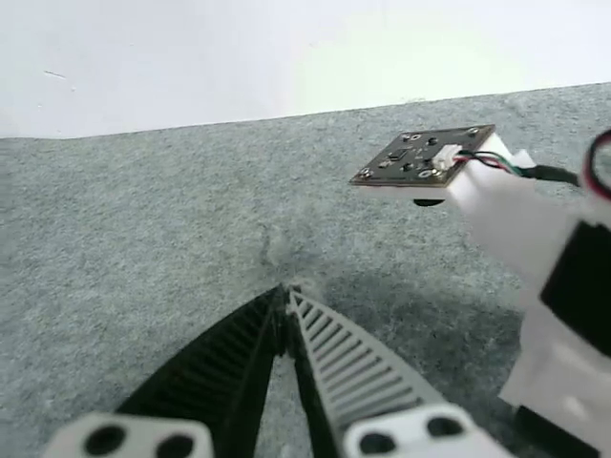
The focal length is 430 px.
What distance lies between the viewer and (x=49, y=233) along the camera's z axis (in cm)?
37.3

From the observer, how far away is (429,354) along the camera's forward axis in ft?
0.734

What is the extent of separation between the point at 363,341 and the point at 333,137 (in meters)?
0.328

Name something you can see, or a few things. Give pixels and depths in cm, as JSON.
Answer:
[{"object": "white wall", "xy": [191, 56], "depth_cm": 43.9}]

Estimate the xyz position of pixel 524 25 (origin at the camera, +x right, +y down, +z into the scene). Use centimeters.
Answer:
(19.7, -18.4, 38.7)

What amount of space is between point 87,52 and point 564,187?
1.510 ft

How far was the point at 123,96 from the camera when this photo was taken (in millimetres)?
476

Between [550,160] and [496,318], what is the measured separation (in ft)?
0.540

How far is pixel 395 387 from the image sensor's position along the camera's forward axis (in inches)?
3.50

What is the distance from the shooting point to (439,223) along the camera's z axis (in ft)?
0.978

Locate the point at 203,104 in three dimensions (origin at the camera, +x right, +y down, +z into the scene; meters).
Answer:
(-0.111, -0.137, 0.471)

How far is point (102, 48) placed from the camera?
0.443 metres

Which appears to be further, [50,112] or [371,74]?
[50,112]

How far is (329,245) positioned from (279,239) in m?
0.039

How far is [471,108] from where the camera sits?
414 millimetres

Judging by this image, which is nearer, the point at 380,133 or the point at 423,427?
the point at 423,427

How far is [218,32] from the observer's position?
421mm

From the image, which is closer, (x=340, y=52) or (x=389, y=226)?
(x=389, y=226)
